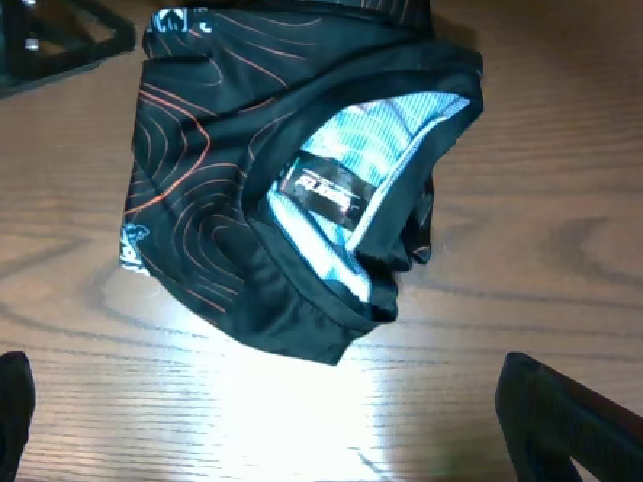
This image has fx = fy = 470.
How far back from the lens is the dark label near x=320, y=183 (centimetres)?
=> 28.1 centimetres
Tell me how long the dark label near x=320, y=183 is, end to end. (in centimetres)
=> 5.3 centimetres
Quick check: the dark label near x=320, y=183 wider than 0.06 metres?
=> nope
